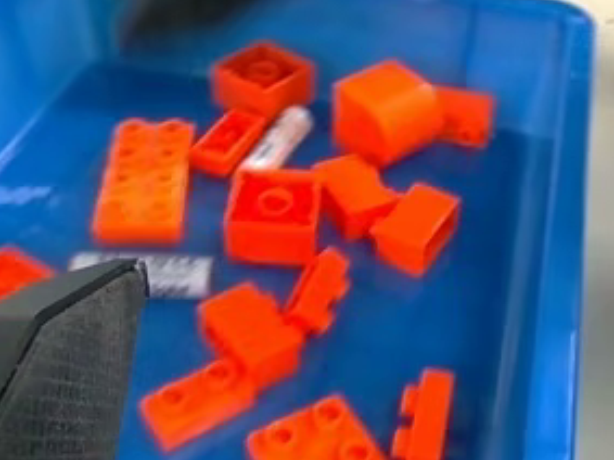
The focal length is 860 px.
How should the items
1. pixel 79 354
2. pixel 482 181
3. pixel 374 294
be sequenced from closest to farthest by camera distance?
pixel 79 354 → pixel 374 294 → pixel 482 181

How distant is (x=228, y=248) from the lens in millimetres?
292

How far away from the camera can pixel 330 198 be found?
0.31 meters

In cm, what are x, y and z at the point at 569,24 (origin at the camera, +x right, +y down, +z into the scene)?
(10.2, -8.0, 32.5)

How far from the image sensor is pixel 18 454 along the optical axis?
70 millimetres

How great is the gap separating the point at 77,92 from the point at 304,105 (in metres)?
0.10

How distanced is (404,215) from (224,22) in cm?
9.0

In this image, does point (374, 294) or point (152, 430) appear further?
point (374, 294)

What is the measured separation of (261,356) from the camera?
0.25 metres

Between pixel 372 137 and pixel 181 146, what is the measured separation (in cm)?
7.3

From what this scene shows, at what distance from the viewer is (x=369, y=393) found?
0.26m

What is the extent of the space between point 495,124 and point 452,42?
0.04m

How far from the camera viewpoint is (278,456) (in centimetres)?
23.2

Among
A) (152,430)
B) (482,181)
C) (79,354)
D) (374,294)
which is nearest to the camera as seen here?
(79,354)

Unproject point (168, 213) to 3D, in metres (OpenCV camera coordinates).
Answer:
(-0.048, -0.005, 0.301)

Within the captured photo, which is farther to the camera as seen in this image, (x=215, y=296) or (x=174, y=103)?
(x=174, y=103)

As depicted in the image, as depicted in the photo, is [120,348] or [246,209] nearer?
[120,348]

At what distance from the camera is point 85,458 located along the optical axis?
0.08m

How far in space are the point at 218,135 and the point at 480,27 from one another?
11.5 cm

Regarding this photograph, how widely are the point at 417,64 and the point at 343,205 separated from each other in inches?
3.57

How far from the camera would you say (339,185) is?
0.31m

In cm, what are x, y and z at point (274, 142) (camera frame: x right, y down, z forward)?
(-1.2, -3.3, 32.7)

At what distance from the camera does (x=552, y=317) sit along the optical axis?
21.1 centimetres
